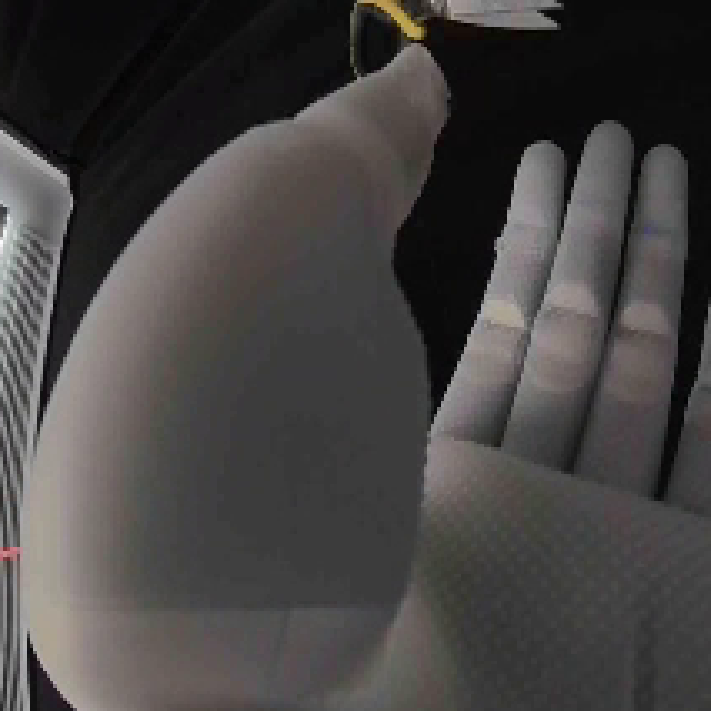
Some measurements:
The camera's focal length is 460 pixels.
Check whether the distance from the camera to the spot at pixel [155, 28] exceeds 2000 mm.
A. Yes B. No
B. No

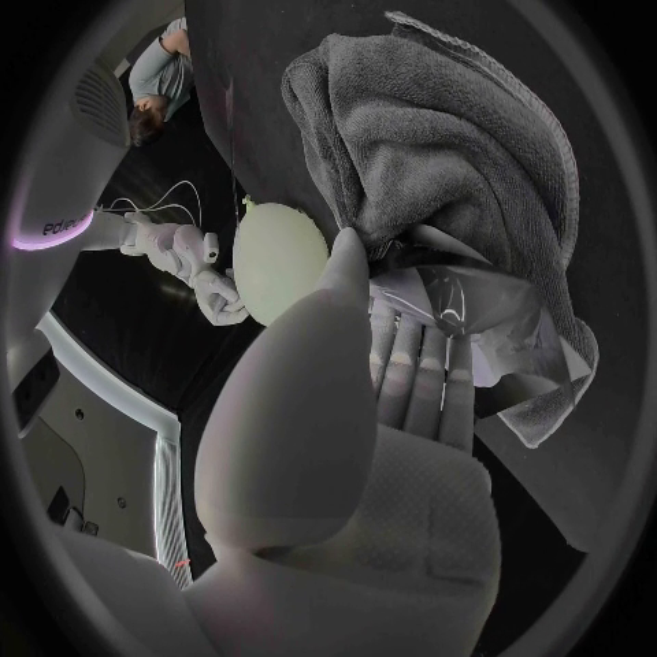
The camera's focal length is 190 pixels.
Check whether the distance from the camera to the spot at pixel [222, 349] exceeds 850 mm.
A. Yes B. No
A. Yes

